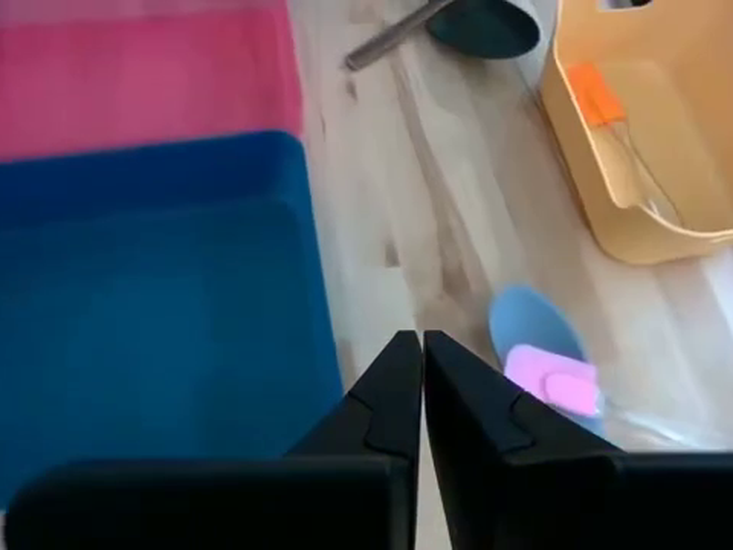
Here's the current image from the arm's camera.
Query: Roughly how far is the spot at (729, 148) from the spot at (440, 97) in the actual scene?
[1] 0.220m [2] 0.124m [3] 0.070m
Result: 1
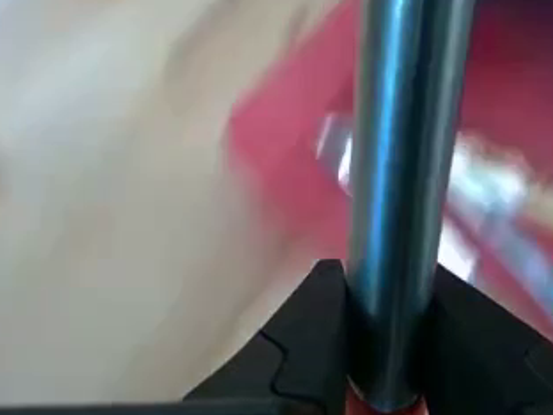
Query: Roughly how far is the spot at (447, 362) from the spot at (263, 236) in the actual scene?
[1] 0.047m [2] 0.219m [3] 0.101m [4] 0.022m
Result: 2
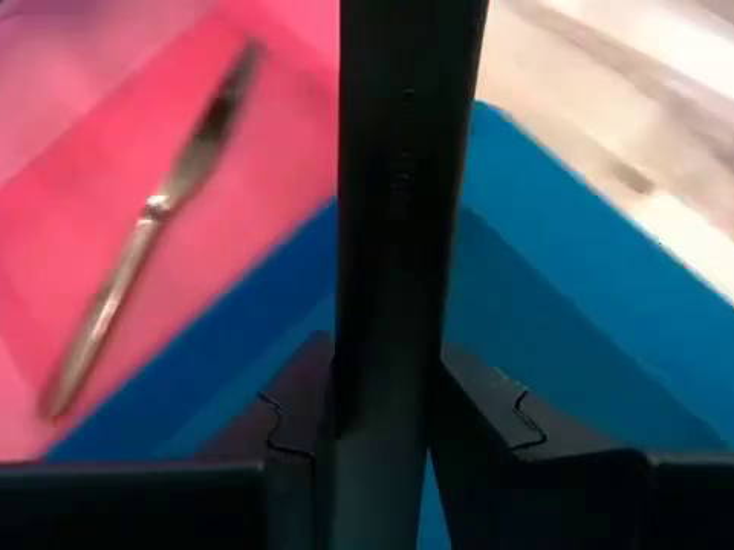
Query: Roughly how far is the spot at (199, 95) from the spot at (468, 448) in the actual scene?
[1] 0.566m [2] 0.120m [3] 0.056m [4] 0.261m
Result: 4
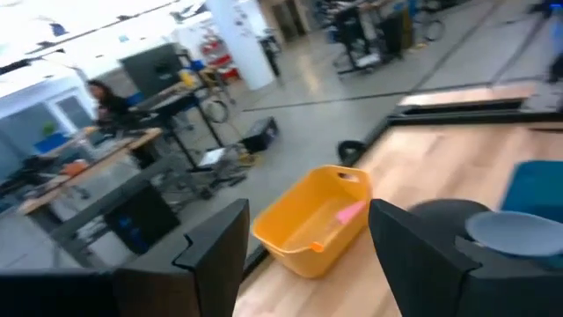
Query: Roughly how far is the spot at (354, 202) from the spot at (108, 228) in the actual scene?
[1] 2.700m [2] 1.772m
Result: 1
